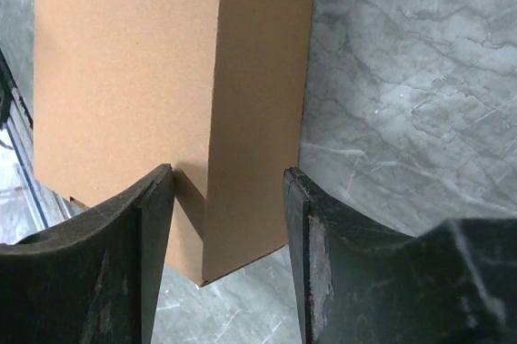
left or right for the cardboard at [173, 18]
[A] right [B] left

[B] left

Project the fingertip-to-cardboard at [173, 18] vector onto the approach axis: how long is it?
[A] 4.1 centimetres [B] 6.7 centimetres [C] 10.9 centimetres

[A] 4.1 centimetres

